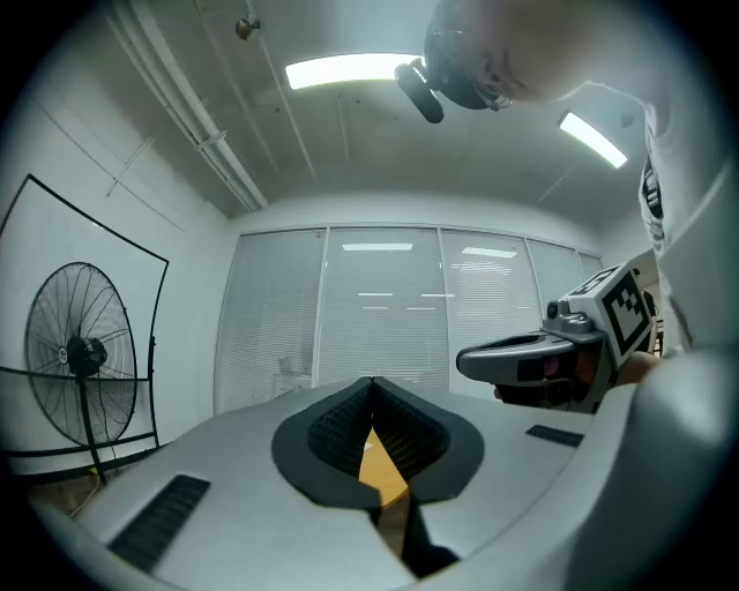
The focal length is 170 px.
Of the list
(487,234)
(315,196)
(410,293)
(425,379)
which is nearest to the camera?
(425,379)

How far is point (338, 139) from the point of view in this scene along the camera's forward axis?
183.9cm

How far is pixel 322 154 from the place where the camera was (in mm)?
2021

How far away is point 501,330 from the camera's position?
1.529m

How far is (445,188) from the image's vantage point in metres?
2.057

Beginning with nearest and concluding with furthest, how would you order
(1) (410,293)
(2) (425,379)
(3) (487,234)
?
(2) (425,379), (1) (410,293), (3) (487,234)

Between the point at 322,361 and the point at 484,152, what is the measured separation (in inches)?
135.89

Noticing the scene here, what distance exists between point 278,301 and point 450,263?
1.822 m

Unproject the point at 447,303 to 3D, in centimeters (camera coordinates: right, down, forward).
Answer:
(75.7, 8.6, 161.6)

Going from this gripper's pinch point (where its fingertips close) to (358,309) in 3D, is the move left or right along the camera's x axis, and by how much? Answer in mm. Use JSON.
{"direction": "left", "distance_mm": 113}

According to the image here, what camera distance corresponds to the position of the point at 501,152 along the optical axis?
1.800 meters

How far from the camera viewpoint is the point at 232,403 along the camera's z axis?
4.385 ft

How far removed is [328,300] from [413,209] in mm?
1462

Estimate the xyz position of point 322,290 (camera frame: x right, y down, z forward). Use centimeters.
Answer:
(-46.0, -3.8, 166.6)

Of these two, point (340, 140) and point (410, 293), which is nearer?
point (410, 293)

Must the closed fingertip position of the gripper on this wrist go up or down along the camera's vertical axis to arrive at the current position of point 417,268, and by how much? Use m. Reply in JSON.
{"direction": "up", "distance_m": 0.316}

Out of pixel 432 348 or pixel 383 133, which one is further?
pixel 383 133

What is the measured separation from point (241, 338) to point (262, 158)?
2.393 m

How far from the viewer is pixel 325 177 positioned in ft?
7.059

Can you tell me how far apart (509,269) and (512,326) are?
2.193 feet

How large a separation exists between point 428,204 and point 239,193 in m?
2.318

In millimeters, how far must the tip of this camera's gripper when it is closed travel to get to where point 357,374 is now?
1489

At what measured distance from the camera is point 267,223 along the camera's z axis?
1946 millimetres

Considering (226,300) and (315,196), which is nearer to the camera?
(226,300)

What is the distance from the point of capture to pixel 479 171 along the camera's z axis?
2144 millimetres

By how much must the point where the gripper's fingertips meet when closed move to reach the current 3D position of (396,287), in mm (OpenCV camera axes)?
(250, -114, 1554)

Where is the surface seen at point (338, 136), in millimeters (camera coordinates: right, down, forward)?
(-405, -2069, 1807)
